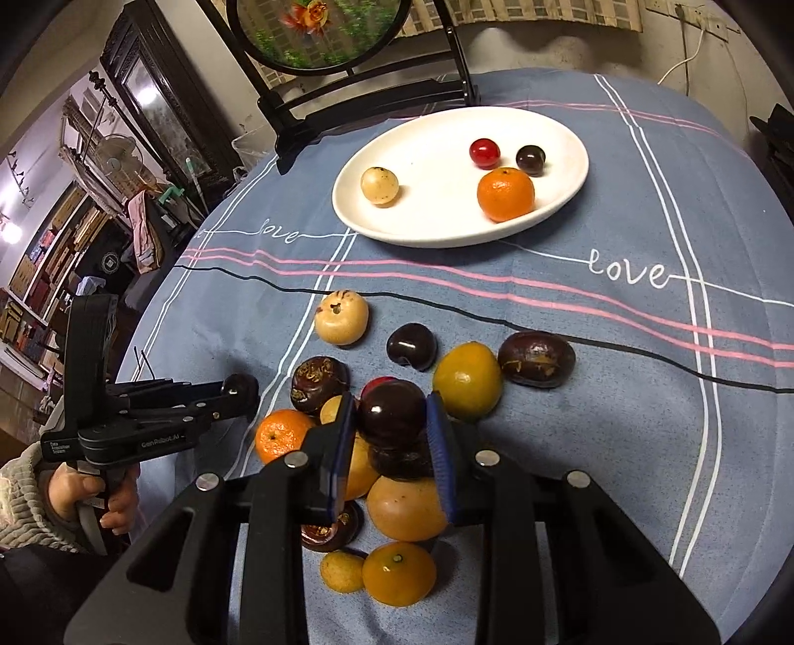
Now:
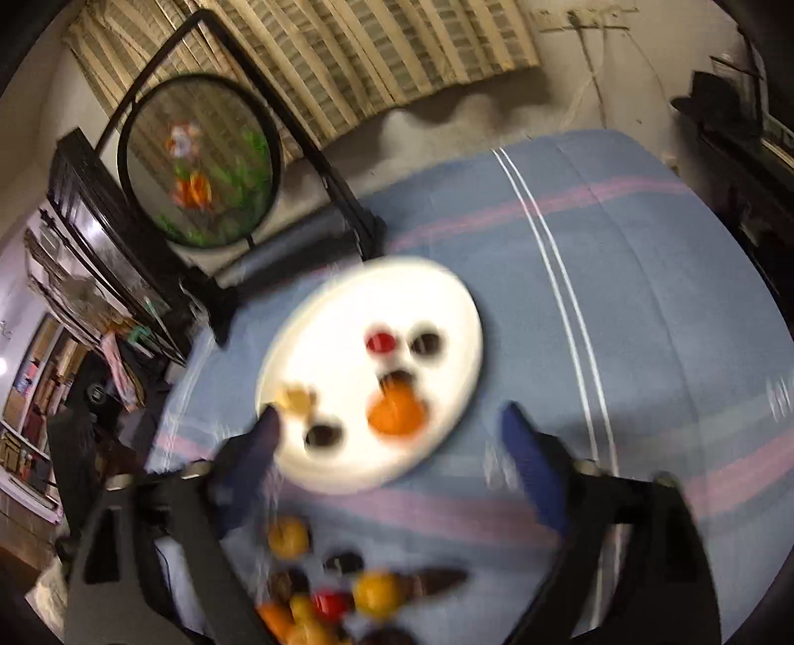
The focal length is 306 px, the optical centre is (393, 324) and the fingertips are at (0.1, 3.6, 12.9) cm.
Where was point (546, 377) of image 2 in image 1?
[638, 207]
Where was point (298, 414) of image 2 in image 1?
[381, 200]
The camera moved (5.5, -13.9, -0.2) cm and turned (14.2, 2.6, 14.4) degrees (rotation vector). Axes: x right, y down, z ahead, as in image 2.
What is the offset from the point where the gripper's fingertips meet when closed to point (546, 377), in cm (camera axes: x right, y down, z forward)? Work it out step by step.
Match in image 1: (638, 207)
Lens distortion: too large to triangulate
Depth by eye ≈ 21.6 cm
Right of the camera ≈ 12.0 cm
Down from the camera ≈ 4.2 cm
From the fingertips = (right, down, depth) − fingertips = (12.0, 4.2, 21.6) − (0.1, 3.6, 12.9) = (11.9, 0.6, 8.7) cm
Between the fingers? no
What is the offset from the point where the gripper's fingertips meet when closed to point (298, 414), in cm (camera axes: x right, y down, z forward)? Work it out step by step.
Match in image 1: (381, 200)
Lens distortion: too large to triangulate
Depth by eye ≈ 29.4 cm
Right of the camera ≈ -9.8 cm
Down from the camera ≈ 9.3 cm
From the fingertips = (right, down, depth) − fingertips = (-9.8, 9.3, 29.4) − (0.1, 3.6, 12.9) = (-9.9, 5.7, 16.5) cm
Between the fingers? no
